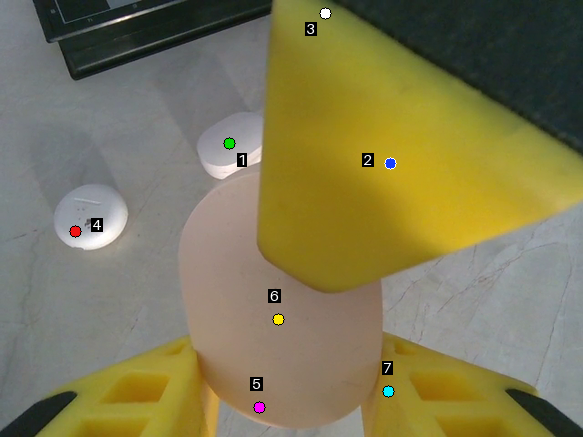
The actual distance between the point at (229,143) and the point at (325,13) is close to 0.245 meters.
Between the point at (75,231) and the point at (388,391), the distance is 0.242 meters.
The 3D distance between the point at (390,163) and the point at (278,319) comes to 0.045 meters.
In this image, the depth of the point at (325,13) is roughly 0.030 meters.
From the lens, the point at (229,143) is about 0.267 meters away.
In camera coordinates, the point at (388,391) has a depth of 0.064 meters.
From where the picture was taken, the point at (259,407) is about 0.075 meters away.
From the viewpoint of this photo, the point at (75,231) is 0.242 meters away.
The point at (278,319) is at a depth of 0.070 meters.
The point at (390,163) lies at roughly 0.035 meters from the camera.
